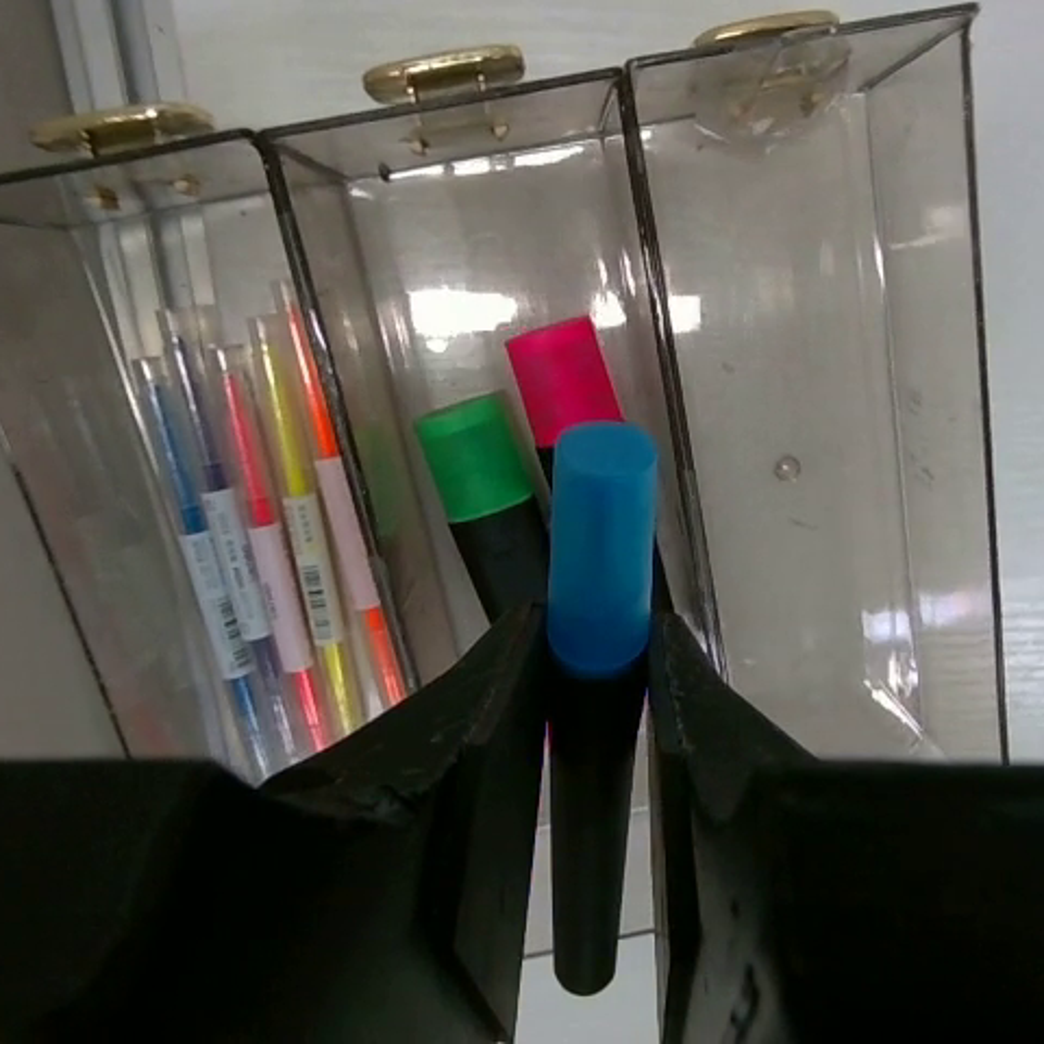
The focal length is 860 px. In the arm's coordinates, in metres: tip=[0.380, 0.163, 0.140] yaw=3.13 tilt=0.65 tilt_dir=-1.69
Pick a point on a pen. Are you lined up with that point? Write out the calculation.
Pen: at (299, 499)
Spot straight below the gripper: (596, 625)
Offset right in the image ≈ -0.086 m
Offset up in the image ≈ -0.001 m
Image right, in the arm's axes = (cos(yaw), sin(yaw)) = (cos(3.13), sin(3.13)) = (-1.000, 0.012)
Image up, in the arm's axes = (-sin(yaw), cos(yaw)) = (-0.012, -1.000)
Move = offset right × image right + offset up × image up = -0.086 × (-1.000, 0.012) + (-0.001) × (-0.012, -1.000) = (0.086, 0.000) m
New position = tip + move = (0.380, 0.163) + (0.086, 0.000) = (0.466, 0.163) m
Length of the move = √(0.086² + 0.000²) = 0.086 m
Lined up (within 0.02 m)? 0.086 ≥ 0.02, so no
